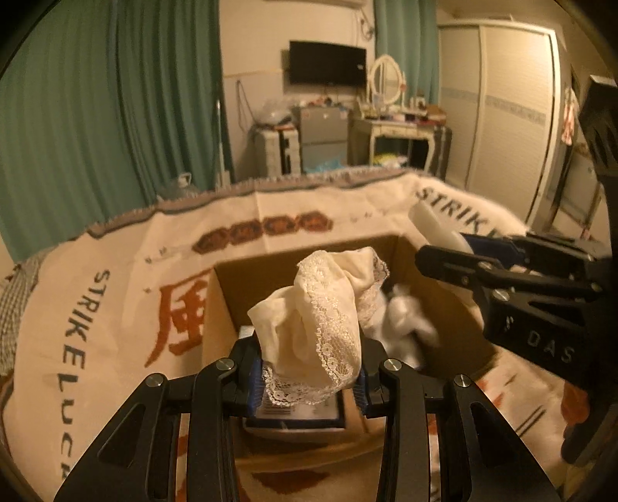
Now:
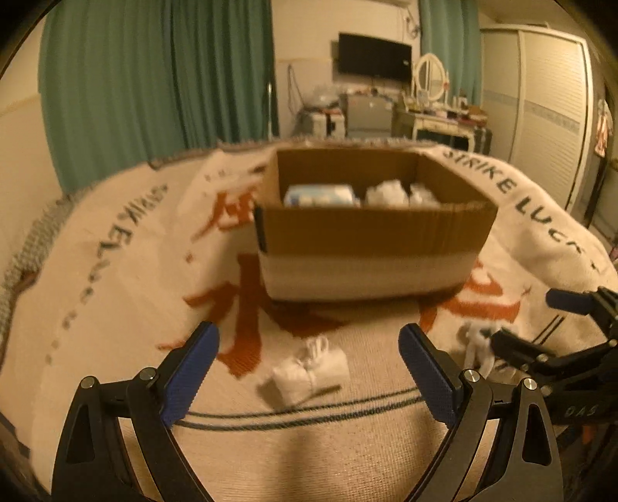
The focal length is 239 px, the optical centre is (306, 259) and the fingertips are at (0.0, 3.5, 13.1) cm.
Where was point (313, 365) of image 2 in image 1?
out of view
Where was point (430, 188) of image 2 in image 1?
[418, 296]
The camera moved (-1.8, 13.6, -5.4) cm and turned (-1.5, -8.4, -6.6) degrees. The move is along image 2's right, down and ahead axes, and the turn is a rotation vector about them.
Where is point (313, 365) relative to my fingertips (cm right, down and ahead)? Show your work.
Same point in image 1: out of view, so can't triangulate
Estimated depth ≈ 16.2 cm
Right of the camera ≈ 0.5 cm
Down from the camera ≈ 7.7 cm
Offset = (right, down, depth) - fingertips = (0.5, 7.7, 16.2) - (0.0, 3.5, 13.1) = (0.5, 4.2, 3.1) cm
Between the fingers? no
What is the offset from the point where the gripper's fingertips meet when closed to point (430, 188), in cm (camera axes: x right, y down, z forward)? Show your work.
Same point in image 1: (418, 296)
Lens distortion: too large to triangulate
Estimated depth ≈ 28.5 cm
Right of the camera ≈ 17.1 cm
Down from the camera ≈ -9.8 cm
Offset = (right, down, depth) - fingertips = (17.1, -9.8, 28.5) - (0.0, 3.5, 13.1) = (17.1, -13.3, 15.4) cm
Between the fingers? no
